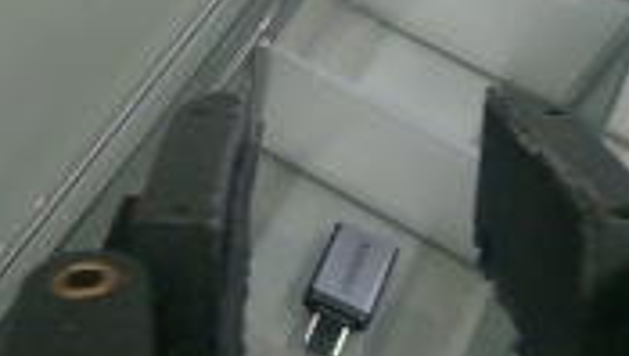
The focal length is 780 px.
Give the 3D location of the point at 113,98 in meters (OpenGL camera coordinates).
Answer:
(-0.047, 0.019, -0.180)

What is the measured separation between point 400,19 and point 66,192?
0.297ft

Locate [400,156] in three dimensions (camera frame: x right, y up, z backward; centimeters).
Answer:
(1.7, 0.4, -15.2)

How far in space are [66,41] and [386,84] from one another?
0.079 metres

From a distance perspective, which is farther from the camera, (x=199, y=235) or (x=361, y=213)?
(x=361, y=213)

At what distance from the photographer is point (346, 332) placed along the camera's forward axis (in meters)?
0.165

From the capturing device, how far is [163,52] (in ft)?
0.611

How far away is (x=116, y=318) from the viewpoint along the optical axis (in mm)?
62

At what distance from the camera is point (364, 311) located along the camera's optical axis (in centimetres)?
16.0

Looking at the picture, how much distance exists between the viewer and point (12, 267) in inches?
5.86

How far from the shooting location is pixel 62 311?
2.48 inches

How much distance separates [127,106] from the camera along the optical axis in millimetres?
179

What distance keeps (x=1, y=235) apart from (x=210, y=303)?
10.5 cm

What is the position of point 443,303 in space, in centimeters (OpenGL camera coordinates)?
(2.8, -2.7, -17.1)

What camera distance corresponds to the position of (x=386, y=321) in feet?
0.552

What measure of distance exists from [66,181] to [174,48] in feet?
0.138

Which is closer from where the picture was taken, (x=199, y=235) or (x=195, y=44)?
(x=199, y=235)

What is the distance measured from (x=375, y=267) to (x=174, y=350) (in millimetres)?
99

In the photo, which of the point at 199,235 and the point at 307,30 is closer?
the point at 199,235

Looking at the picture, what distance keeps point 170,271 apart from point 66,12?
5.45 inches

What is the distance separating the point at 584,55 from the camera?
17.4 centimetres
